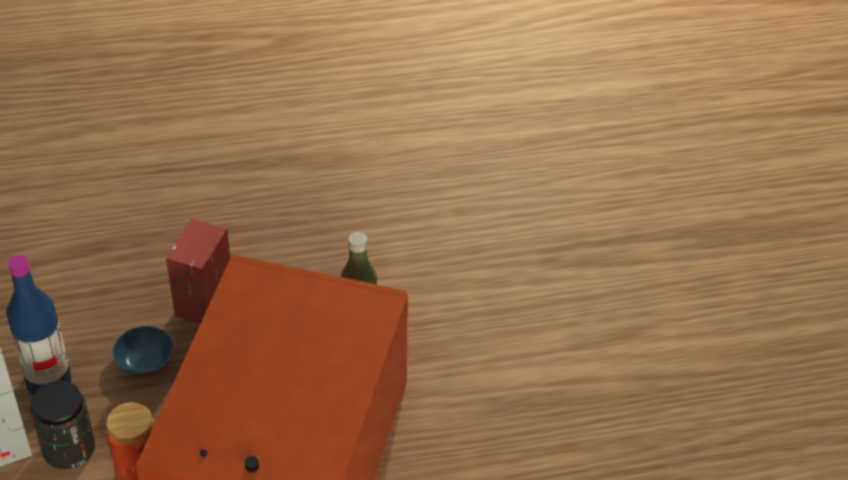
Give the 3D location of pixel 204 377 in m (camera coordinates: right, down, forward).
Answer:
(-0.330, 0.207, 2.448)

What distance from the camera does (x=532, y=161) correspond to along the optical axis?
10.115ft

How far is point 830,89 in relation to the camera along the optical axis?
10.592 ft

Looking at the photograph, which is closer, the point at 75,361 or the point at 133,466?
the point at 133,466

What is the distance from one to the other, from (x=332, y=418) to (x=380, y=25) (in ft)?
3.842

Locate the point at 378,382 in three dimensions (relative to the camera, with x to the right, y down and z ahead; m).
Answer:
(-0.069, 0.215, 2.460)

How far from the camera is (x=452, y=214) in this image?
2.989 meters

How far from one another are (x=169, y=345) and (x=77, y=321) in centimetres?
18.1

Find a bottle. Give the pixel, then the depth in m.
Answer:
[35, 330], 2.568 m

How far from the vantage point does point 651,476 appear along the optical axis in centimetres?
261.4

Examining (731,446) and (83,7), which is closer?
(731,446)

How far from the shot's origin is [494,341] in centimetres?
279.3

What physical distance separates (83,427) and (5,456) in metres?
0.148

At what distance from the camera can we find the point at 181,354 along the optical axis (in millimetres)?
2765

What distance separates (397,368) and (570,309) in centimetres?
38.9

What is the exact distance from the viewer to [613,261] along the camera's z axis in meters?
2.918

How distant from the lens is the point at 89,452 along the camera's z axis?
2.606 metres

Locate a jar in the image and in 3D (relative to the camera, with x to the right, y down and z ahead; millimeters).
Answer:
(62, 425), at (-559, 287, 2521)

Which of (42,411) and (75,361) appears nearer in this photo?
(42,411)
